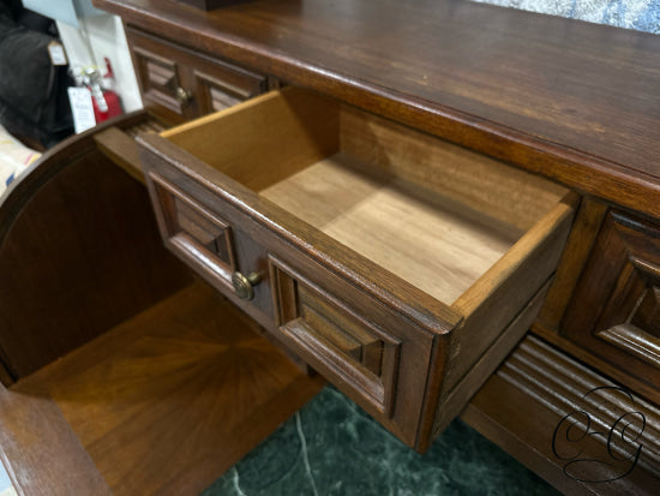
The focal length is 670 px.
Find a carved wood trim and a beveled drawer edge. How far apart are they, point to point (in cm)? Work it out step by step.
Carved wood trim: at (336, 336), depth ≈ 51.2 cm
Beveled drawer edge: at (310, 239), depth ≈ 47.5 cm
Gap across the image ≈ 7.6 cm
Depth gap = 51.2 − 47.5 = 3.7 cm
Straight-line distance = √(gap across the image² + depth gap²) = √(7.6² + 3.7²) = 8.5 cm
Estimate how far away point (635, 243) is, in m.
0.494
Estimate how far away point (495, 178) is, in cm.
63.9
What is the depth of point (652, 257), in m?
0.488
